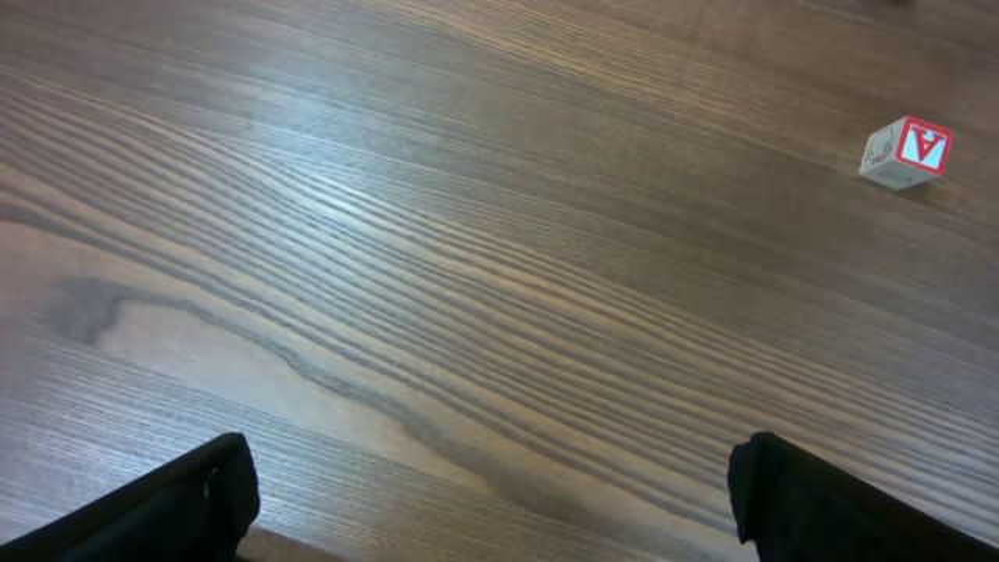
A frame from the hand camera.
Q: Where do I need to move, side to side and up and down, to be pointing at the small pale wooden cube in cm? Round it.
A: Right by 24 cm, then up by 1 cm
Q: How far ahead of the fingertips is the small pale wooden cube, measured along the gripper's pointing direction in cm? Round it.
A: 23 cm
